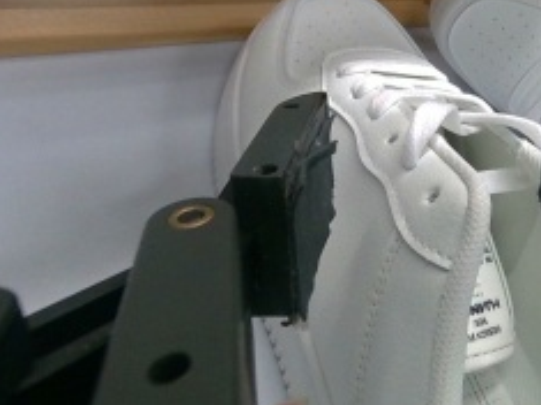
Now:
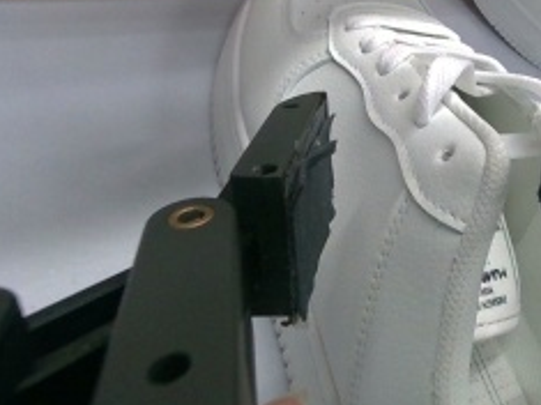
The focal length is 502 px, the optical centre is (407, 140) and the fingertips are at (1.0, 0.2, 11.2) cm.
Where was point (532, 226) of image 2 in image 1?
[529, 244]
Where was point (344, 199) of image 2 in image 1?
[339, 239]
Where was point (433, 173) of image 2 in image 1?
[420, 214]
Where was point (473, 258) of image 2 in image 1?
[459, 294]
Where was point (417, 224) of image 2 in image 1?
[407, 263]
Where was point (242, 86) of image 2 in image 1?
[242, 131]
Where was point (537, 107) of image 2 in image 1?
[520, 143]
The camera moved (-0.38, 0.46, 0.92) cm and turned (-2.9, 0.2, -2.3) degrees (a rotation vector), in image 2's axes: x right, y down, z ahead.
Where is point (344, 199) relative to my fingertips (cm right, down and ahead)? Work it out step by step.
Same point in image 1: (339, 239)
Lens distortion: small, but the shift is too small to rely on once the turn is undone
Depth by eye ~ 14.0 cm
Right of the camera = (x - centre x) * depth / focal length = (344 - 407) * 14.0 / 502 = -1.8 cm
Down from the camera = (y - centre y) * depth / focal length = (199 - 140) * 14.0 / 502 = 1.6 cm
From the fingertips = (right, down, depth) - fingertips = (-1.8, 1.6, 14.0) - (1.0, 0.2, 11.2) = (-2.8, 1.4, 2.8) cm
Between the fingers? no
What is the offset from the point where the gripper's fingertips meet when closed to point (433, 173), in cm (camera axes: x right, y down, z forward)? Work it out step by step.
Same point in image 1: (420, 214)
Lens distortion: small
Without the rotation = (420, 214) rotated by (2.9, -0.2, 2.3) degrees = (416, 189)
Shift in x = 416 - 433 = -17 px
Pixels from centre = 416 - 407 = 9 px
Depth = (focal length * move right - pixels from centre * move ahead) / shift = (502 * (-0.38) - 9 * 0.92) / (-17) = (-190.76 - 8.28) / (-17) = -199.04 / (-17) = 11.7 cm
Right of the camera = (x - centre x) * depth / focal length = (433 - 407) * 11.7 / 502 = 0.6 cm
Down from the camera = (y - centre y) * depth / focal length = (173 - 140) * 11.7 / 502 = 0.8 cm
From the fingertips = (right, down, depth) - fingertips = (0.6, 0.8, 11.7) - (1.0, 0.2, 11.2) = (-0.4, 0.6, 0.5) cm
Between the fingers? yes
